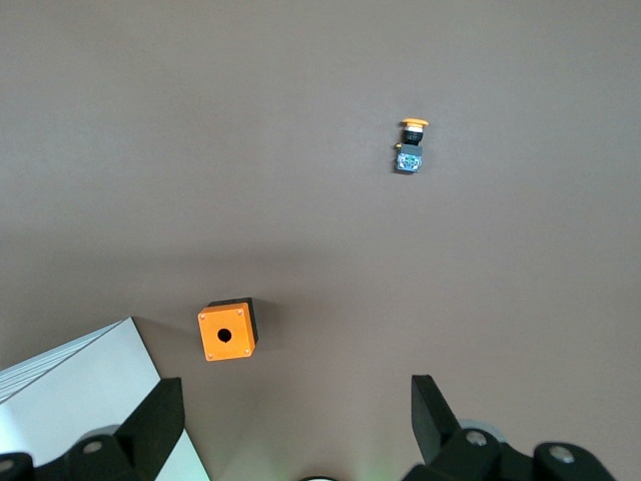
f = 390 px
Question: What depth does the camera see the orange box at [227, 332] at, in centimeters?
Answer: Approximately 61 centimeters.

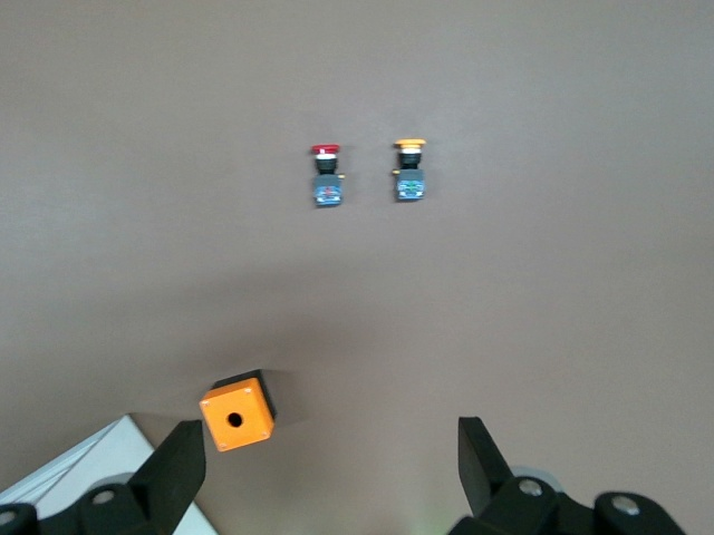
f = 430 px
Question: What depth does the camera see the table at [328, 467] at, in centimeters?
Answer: Approximately 66 centimeters.

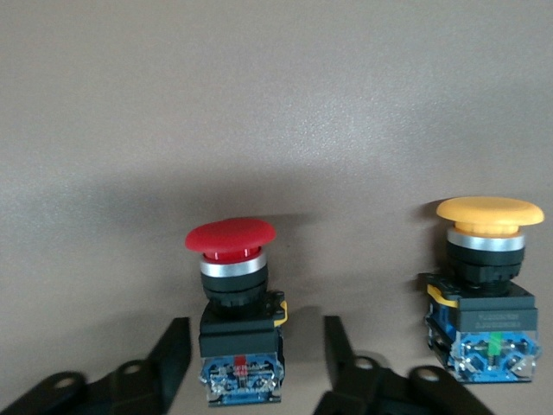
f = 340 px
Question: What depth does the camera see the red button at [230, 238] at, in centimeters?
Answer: Approximately 14 centimeters.

